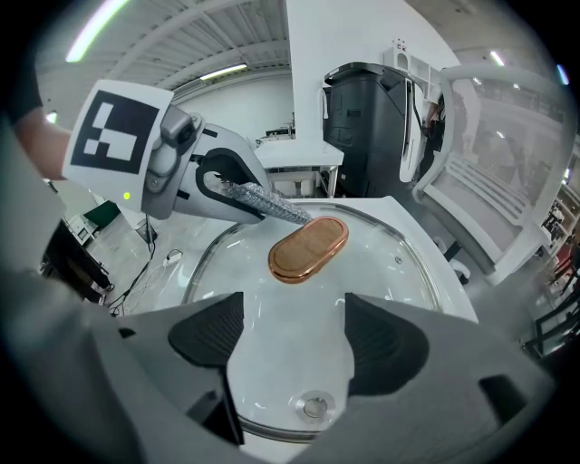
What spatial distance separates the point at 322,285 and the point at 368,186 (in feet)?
2.946

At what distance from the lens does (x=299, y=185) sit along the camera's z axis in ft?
2.954

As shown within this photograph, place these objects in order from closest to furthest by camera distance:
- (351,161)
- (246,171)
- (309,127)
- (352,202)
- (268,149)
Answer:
(246,171) → (352,202) → (268,149) → (351,161) → (309,127)

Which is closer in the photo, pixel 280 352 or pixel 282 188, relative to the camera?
pixel 280 352

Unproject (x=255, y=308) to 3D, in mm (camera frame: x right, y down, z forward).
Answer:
(-72, 156, 227)

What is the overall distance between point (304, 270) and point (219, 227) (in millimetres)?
195

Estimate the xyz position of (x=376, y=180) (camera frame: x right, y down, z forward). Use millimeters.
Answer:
(605, -324, 878)

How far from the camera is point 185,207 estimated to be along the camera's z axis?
0.357ft

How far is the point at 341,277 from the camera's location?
9.44 inches

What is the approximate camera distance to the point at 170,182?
93 millimetres

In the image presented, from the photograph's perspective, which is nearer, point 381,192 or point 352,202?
point 352,202

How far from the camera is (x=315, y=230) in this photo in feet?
0.369

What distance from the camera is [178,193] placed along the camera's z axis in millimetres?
102

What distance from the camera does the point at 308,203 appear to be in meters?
0.255

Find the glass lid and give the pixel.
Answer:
[391,266]

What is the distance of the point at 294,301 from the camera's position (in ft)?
0.778

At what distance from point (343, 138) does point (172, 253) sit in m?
1.884

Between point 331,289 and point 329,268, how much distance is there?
4.1cm
